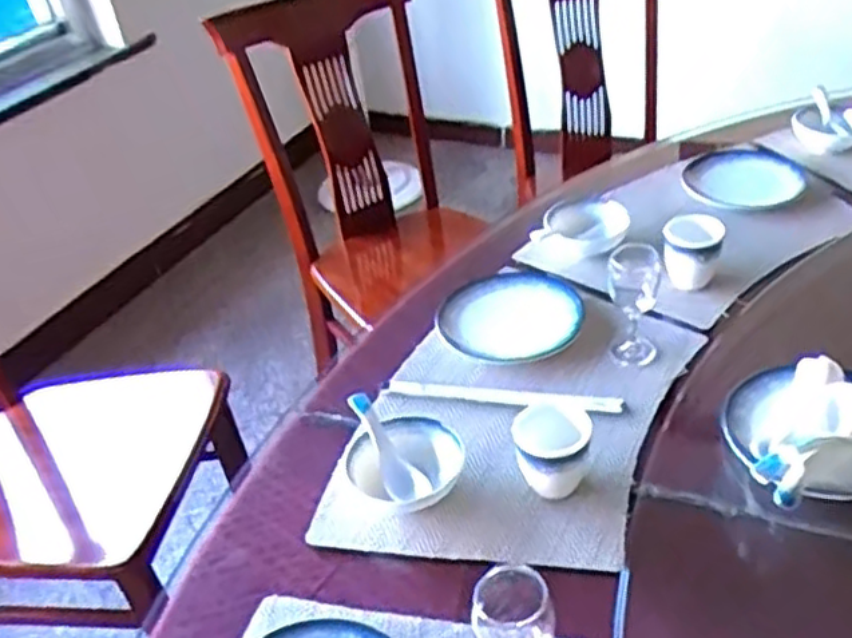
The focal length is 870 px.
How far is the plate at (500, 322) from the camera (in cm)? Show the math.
Opposite edges: (435, 317), (585, 316)
True size ≈ 18.5 cm
Apparent size = sqrt((585 - 435)^2 + (317 - 316)^2) = 150 px
Distance = focal length * true size / apparent size = 870 * 18.5 / 150 = 107.3 cm
